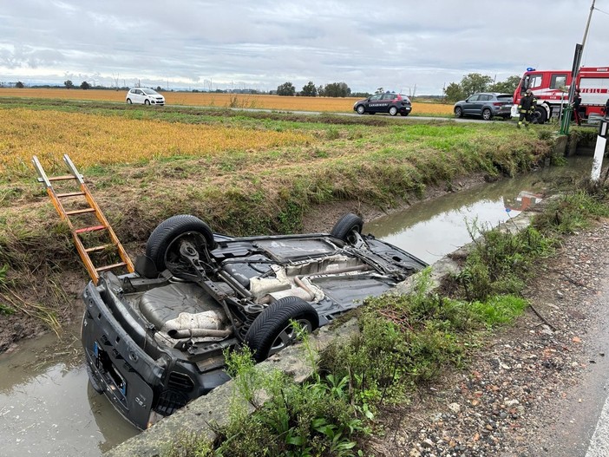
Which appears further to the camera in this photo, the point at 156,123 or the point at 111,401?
the point at 156,123

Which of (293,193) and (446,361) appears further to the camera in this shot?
(293,193)

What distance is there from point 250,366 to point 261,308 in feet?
3.61

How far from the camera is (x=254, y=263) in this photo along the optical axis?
4.73 metres

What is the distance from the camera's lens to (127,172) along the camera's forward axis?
8.78 metres

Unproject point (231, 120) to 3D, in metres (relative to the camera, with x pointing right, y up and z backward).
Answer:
(-3.45, 5.07, -21.91)

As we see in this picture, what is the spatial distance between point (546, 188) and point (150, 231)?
37.4ft

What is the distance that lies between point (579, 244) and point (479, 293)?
2.70m

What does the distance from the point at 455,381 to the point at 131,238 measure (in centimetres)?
496

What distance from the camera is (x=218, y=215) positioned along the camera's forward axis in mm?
7426

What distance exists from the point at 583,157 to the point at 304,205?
52.8ft

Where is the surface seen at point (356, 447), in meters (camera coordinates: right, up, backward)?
(0.29, -1.21, -2.57)

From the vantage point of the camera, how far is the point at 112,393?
3494 mm

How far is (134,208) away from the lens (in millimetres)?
6801

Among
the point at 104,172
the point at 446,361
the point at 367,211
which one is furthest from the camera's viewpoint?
the point at 367,211

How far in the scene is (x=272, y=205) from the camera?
8297 mm

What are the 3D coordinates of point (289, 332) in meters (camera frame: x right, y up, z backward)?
(-0.12, -0.81, -3.63)

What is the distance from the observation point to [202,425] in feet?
8.43

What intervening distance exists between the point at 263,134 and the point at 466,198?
23.8 ft

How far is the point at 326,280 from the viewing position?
4.78 meters

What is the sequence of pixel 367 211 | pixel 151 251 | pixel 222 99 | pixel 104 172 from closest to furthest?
1. pixel 151 251
2. pixel 104 172
3. pixel 367 211
4. pixel 222 99

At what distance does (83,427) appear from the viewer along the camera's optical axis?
382 centimetres

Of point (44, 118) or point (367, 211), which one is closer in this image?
point (367, 211)
